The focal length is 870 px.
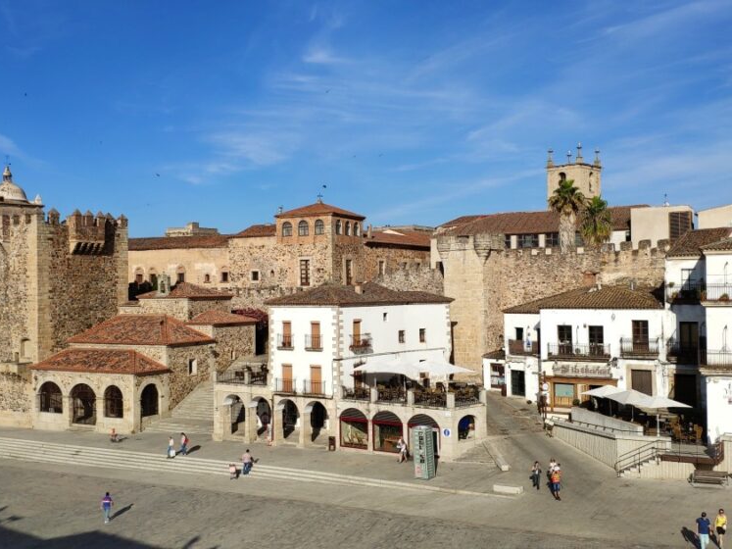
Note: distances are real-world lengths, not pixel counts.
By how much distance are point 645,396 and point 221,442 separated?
1757cm

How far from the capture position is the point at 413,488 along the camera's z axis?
92.9 ft

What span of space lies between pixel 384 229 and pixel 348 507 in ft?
145

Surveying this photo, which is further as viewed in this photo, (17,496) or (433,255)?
(433,255)

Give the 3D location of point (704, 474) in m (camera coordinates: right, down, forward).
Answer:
(10.36, 6.11, 26.55)

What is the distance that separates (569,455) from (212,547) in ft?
42.4

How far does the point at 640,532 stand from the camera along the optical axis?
22589 mm

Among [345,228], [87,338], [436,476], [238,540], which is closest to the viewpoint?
[238,540]

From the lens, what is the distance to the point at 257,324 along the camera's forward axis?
50.3 meters

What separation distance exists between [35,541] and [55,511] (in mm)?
3115

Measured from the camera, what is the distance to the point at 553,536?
2270 cm

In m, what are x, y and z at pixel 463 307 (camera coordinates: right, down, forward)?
(4.83, 1.62, 42.93)

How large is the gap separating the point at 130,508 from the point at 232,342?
726 inches

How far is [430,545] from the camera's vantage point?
2291 cm

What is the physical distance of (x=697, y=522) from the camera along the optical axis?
21556mm

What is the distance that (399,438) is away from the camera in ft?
109

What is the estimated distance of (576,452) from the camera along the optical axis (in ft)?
101

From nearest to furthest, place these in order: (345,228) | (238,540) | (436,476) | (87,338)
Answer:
1. (238,540)
2. (436,476)
3. (87,338)
4. (345,228)

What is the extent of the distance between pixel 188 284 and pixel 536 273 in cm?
1923

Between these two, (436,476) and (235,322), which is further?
(235,322)

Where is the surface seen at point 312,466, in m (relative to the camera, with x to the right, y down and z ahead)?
(-1.95, 6.95, 31.68)

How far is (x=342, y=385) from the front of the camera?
1378 inches
